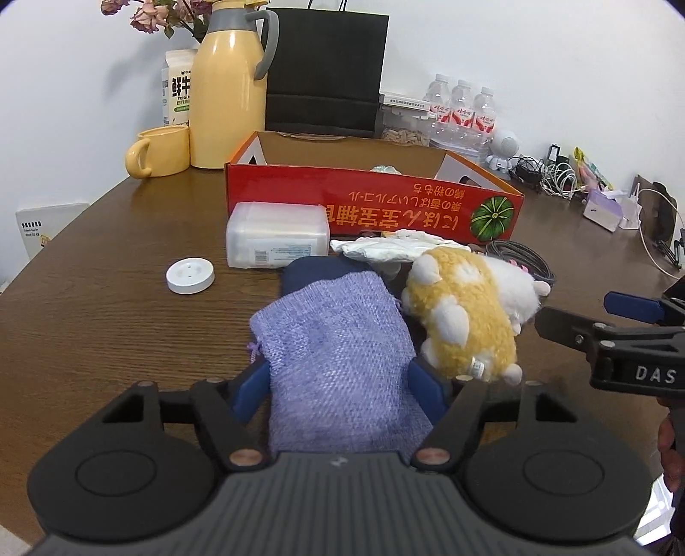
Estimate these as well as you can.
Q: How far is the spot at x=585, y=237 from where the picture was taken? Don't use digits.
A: Forty-eight centimetres
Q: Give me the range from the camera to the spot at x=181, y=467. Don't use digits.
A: Five centimetres
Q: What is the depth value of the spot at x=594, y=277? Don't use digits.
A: Thirty-five centimetres
